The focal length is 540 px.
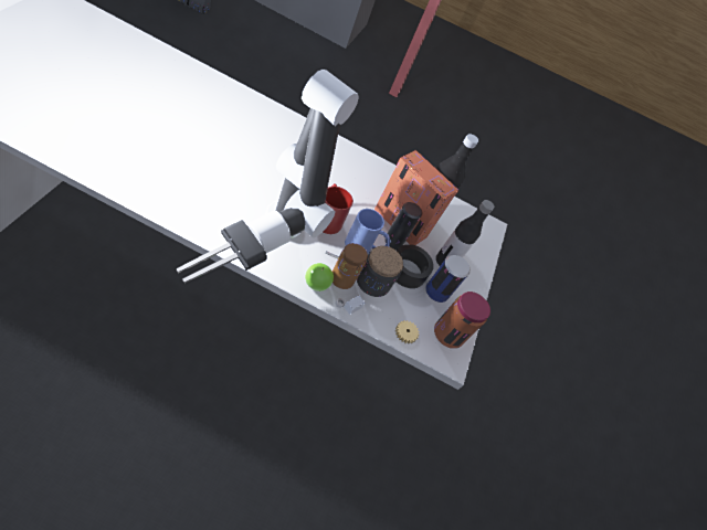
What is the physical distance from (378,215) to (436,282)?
216 mm

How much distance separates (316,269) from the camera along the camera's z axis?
1.225 m

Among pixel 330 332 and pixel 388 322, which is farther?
pixel 330 332

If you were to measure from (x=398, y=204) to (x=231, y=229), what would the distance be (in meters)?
0.480

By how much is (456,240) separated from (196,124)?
2.498ft

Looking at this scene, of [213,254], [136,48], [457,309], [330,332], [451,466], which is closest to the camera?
[213,254]

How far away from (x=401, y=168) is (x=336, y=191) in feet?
0.566

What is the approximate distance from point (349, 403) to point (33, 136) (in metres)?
1.306

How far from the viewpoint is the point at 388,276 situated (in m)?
1.238

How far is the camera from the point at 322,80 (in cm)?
104.5

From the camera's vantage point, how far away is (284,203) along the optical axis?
1.258m

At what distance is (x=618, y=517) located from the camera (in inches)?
80.66

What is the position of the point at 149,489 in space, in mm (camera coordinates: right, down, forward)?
(-611, 674, 1620)

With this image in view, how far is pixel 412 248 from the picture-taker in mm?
1371

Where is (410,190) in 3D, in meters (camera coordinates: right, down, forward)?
(0.143, -0.187, 1.354)

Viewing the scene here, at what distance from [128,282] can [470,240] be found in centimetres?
130.0

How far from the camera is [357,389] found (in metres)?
2.023

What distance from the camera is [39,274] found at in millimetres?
1901

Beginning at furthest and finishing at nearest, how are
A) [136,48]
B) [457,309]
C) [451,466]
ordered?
[451,466] → [136,48] → [457,309]

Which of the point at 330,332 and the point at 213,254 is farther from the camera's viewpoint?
the point at 330,332

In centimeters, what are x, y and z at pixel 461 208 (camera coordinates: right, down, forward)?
(31.8, -16.8, 159.5)

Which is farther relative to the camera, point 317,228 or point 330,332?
point 330,332

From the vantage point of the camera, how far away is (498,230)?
5.215 feet
